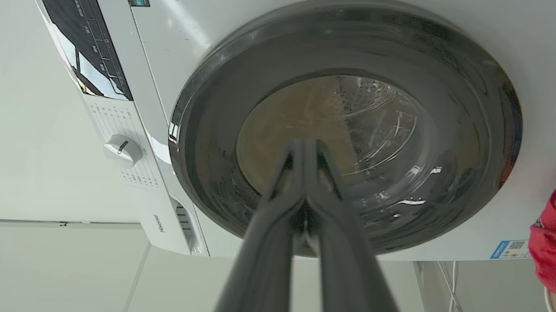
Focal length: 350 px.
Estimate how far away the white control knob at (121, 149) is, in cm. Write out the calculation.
True size ≈ 5.3 cm
Edge pixels: (110, 138), (135, 163)
Size in pixels = sqrt((135 - 110)^2 + (163 - 138)^2) = 35 px
Distance = focal length * true size / size in pixels = 350 * 5.3 / 35 = 53.0 cm
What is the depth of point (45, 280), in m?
1.54
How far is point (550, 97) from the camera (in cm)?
45.6
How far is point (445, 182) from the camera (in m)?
0.52
